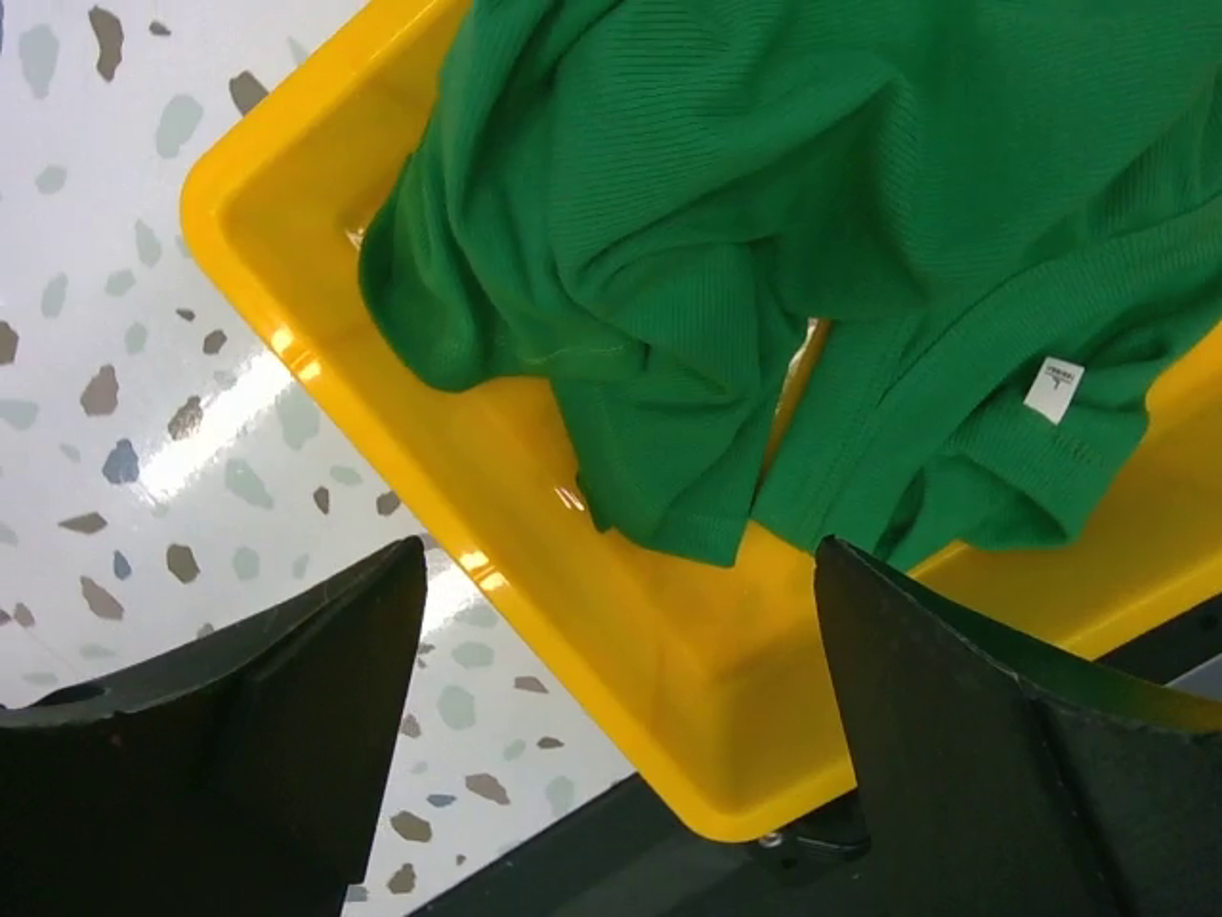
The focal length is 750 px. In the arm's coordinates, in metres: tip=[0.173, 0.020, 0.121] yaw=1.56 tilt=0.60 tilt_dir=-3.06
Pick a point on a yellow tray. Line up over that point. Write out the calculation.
Yellow tray: pixel (694, 660)
Where the gripper would land: (639, 450)
Offset right in the image: about 0.020 m
Offset up in the image: about -0.085 m
Image right, in the arm's axes = (cos(yaw), sin(yaw)) = (cos(1.56), sin(1.56)) = (0.011, 1.000)
Image up, in the arm's axes = (-sin(yaw), cos(yaw)) = (-1.000, 0.011)
Move = offset right * image right + offset up * image up = 0.020 * (0.011, 1.000) + (-0.085) * (-1.000, 0.011) = (0.085, 0.019) m
Goal = tip + move = (0.173, 0.020) + (0.085, 0.019) = (0.258, 0.039) m
Length of the move = sqrt(0.085^2 + 0.019^2) = 0.087 m
Lined up to begin with (within 0.02 m)? 0.087 >= 0.02, so no
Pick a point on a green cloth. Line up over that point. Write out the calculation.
Green cloth: pixel (642, 186)
Where the gripper would land: (639, 450)
Offset right in the image: about 0.002 m
Offset up in the image: about 0.074 m
Image right, in the arm's axes = (cos(yaw), sin(yaw)) = (cos(1.56), sin(1.56)) = (0.011, 1.000)
Image up, in the arm's axes = (-sin(yaw), cos(yaw)) = (-1.000, 0.011)
Move = offset right * image right + offset up * image up = 0.002 * (0.011, 1.000) + 0.074 * (-1.000, 0.011) = (-0.074, 0.003) m
Goal = tip + move = (0.173, 0.020) + (-0.074, 0.003) = (0.099, 0.023) m
Length of the move = sqrt((-0.074)^2 + 0.003^2) = 0.074 m
Lined up to begin with (within 0.02 m)? 0.074 >= 0.02, so no
